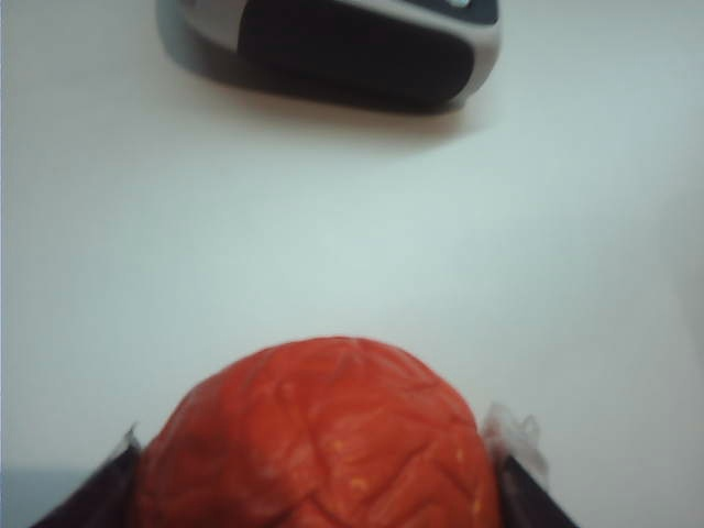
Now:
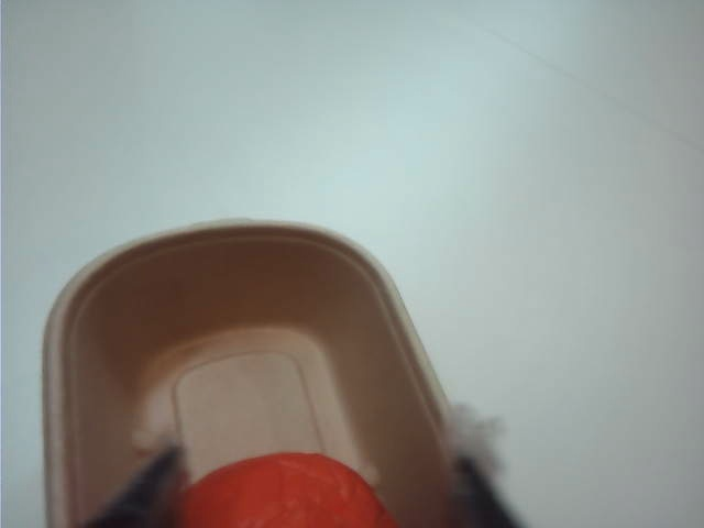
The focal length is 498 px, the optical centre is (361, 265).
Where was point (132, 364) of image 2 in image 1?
out of view
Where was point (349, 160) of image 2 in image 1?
out of view
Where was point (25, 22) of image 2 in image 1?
out of view
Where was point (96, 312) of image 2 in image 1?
out of view
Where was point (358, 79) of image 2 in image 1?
out of view
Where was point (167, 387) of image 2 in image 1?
out of view
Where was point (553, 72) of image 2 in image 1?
out of view
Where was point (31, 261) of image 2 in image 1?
[666, 115]
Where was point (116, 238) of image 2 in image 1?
out of view
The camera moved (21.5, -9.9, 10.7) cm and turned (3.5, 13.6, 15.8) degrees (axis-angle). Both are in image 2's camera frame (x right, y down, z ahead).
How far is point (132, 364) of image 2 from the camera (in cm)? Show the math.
Same point in image 1: out of view, so can't triangulate
Estimated depth ≈ 18.3 cm
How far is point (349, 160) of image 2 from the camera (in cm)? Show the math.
Same point in image 1: out of view, so can't triangulate
Estimated depth ≈ 30.4 cm
